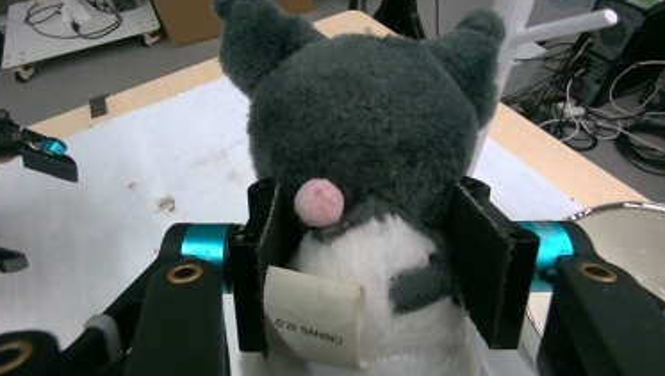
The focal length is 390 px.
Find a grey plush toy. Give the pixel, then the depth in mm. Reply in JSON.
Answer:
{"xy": [357, 145], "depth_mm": 73}

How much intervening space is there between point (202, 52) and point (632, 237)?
1.824 meters

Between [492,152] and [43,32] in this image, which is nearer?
[492,152]

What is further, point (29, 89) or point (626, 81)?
point (29, 89)

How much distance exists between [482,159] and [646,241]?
174 millimetres

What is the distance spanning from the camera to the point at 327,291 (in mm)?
67

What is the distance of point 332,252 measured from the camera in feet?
0.247

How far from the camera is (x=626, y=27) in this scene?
3.957ft

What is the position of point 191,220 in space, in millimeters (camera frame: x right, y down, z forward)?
(-137, 31, 374)

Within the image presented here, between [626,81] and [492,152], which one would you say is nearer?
[492,152]

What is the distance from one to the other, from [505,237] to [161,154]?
432mm

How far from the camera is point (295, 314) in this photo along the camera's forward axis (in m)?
0.070

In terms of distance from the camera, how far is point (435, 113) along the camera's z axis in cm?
7.7

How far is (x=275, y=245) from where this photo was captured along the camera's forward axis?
8.1 centimetres

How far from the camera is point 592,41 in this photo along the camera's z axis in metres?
1.312

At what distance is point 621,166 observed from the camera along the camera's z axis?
1.262 m

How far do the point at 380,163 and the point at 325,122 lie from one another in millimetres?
13

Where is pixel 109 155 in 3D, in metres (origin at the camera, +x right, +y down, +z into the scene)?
(-0.256, -0.037, 0.438)
